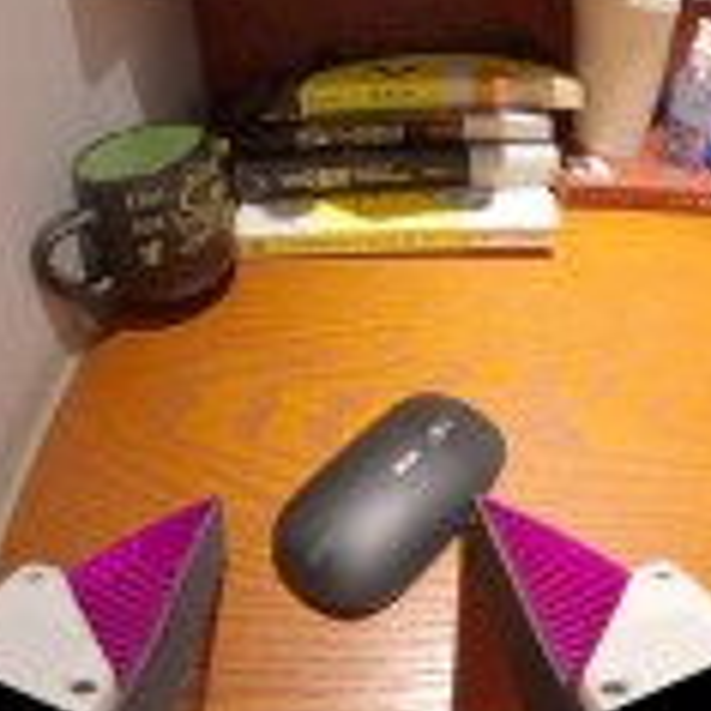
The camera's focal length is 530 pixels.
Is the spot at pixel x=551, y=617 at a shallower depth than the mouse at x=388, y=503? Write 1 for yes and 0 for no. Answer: 1
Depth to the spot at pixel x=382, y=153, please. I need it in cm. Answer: 33.1 cm
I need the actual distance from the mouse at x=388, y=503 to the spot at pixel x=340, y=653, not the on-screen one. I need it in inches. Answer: 2.4 in
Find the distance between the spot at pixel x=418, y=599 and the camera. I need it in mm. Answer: 188 mm
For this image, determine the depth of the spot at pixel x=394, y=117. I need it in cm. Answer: 33.0 cm
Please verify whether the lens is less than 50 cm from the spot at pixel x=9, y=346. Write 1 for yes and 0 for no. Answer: 1
